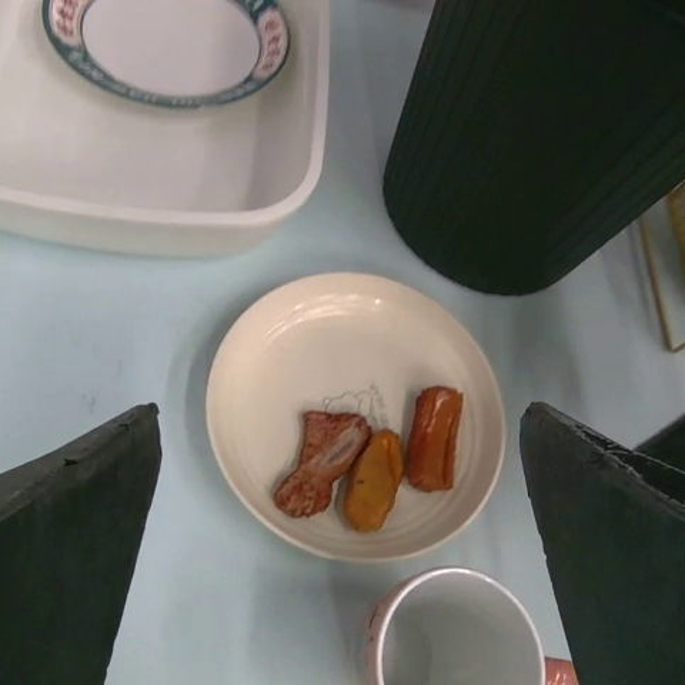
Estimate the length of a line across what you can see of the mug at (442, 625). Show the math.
Real span ≈ 7.8 cm
Opposite edges: (370, 625), (534, 625)
Apparent span = 534 - 370 = 164 px
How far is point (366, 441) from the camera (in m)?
0.406
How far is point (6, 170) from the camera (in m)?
0.440
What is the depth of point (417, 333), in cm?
46.2
